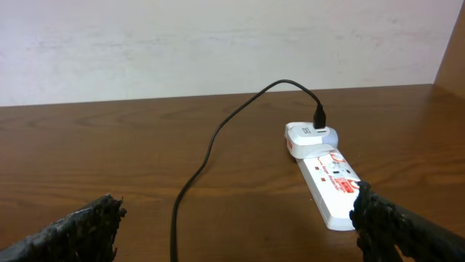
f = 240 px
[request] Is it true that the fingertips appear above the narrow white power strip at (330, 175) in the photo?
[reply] no
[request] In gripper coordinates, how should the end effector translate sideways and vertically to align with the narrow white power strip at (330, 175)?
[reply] right 13.0 cm, down 11.2 cm
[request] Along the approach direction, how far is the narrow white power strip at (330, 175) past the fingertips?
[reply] 18.5 cm
